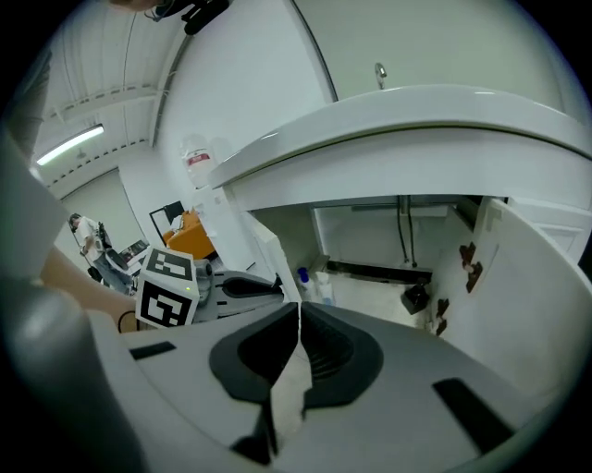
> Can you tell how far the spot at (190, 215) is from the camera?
2.065 m
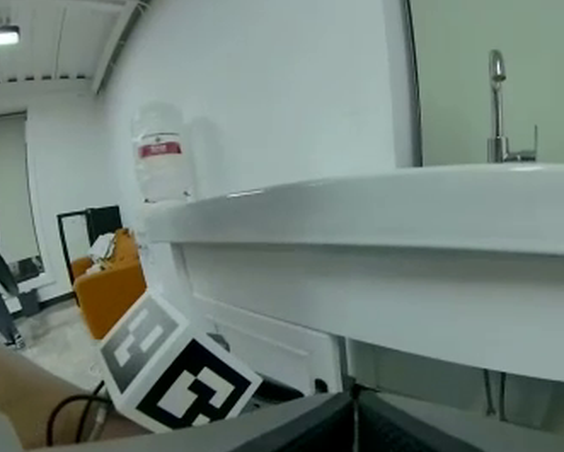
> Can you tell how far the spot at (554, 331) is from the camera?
0.095 m
